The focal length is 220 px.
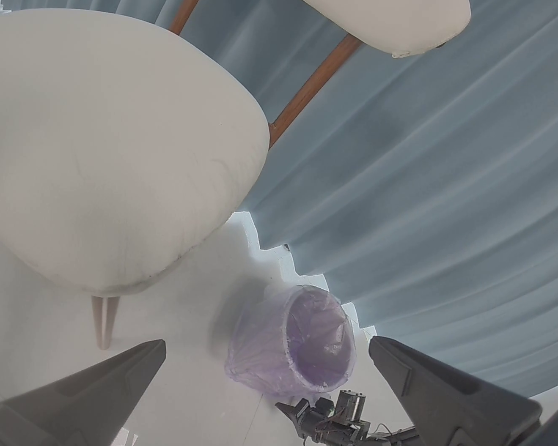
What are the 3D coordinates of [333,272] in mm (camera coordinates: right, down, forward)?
(211, 186, 823)

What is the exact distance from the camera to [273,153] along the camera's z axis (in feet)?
1.81

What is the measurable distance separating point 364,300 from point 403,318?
0.576 ft

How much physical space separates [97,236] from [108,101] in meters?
0.12

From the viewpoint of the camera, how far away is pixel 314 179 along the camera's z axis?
1.977ft

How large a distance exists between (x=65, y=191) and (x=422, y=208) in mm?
622

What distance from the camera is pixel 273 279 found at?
2.441 feet

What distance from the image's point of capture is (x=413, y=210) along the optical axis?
19.98 inches

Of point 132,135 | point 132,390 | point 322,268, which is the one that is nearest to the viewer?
point 132,390

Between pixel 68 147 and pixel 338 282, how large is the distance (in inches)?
33.13

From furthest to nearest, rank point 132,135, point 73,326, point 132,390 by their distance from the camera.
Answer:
point 73,326 → point 132,135 → point 132,390

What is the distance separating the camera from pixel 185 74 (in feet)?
0.74

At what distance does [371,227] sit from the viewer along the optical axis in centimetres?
58.6

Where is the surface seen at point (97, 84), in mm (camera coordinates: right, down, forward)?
(-148, -119, 130)

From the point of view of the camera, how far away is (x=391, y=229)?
0.55 m

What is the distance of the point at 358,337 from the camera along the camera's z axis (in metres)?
0.89

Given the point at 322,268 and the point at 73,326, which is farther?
the point at 322,268

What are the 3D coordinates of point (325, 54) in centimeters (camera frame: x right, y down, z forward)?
(10.9, -37.4, 41.8)

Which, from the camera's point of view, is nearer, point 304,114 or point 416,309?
point 304,114

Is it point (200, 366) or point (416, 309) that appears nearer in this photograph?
point (200, 366)

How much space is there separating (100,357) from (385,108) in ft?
2.72

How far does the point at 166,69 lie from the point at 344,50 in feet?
0.86

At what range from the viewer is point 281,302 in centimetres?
43.2
